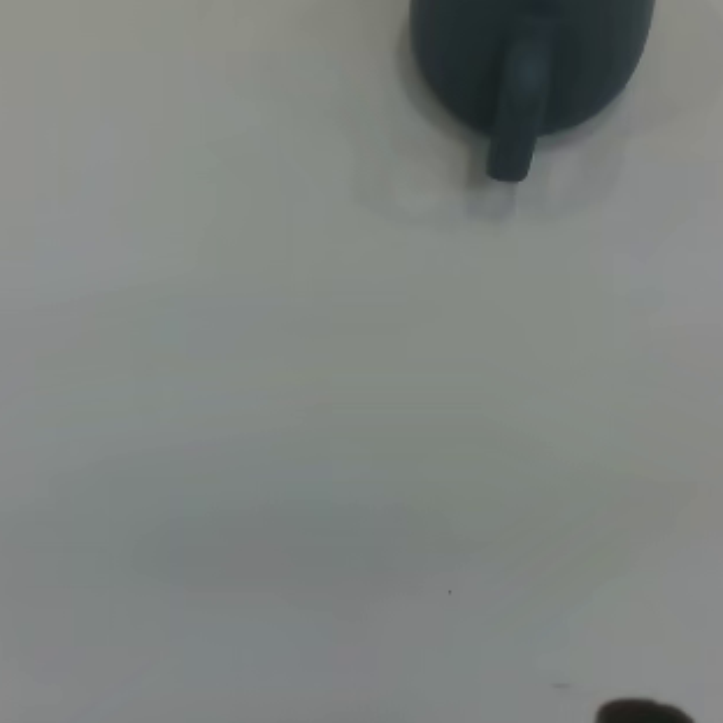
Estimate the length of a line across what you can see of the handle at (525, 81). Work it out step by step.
Actual span ~ 6.0 cm
Endpoints: (508, 179), (535, 24)
Span in pixels = sqrt((535 - 508)**2 + (179 - 24)**2) = 157 px
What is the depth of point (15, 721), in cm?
46.2
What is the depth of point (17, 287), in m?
0.534
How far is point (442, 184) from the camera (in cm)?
55.8
